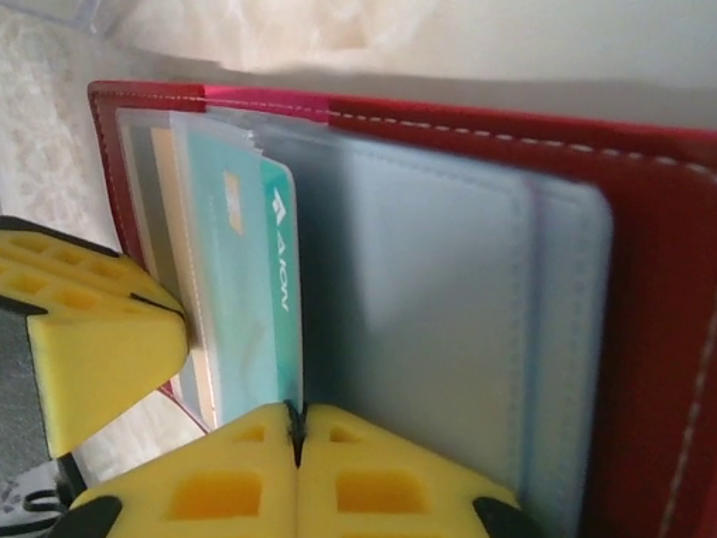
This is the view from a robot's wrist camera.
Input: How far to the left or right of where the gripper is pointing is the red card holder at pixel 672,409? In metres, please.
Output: right by 0.036
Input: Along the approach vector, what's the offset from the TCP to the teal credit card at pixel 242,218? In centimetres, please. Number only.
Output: 1.8
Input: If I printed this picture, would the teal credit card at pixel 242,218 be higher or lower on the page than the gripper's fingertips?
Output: higher
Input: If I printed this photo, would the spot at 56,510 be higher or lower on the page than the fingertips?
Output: lower
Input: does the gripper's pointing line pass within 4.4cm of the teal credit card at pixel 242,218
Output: yes
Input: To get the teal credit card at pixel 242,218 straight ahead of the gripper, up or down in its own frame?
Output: up
